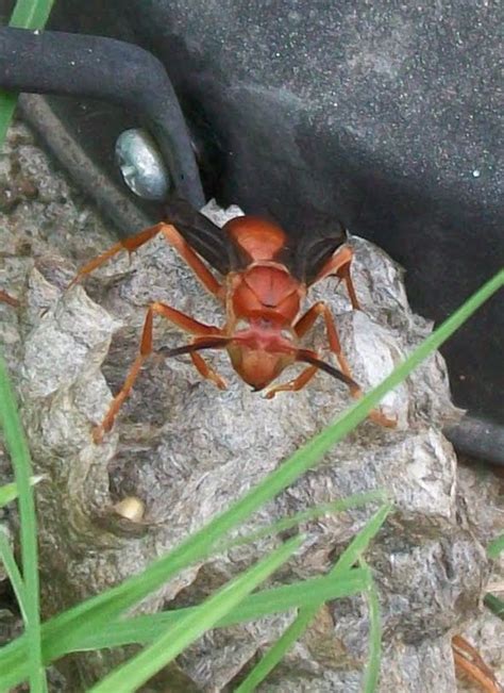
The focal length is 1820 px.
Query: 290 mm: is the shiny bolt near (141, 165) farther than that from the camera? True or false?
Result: false
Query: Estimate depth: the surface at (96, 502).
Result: ~127 mm
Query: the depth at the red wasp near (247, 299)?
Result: ~138 mm
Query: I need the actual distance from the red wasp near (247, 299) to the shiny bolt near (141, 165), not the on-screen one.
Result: ~17 mm
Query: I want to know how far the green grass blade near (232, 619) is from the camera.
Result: ~113 mm
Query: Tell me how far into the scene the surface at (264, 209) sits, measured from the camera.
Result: ~149 mm
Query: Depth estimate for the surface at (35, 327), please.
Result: ~137 mm
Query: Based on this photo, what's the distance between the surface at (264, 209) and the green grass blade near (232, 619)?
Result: ~46 mm
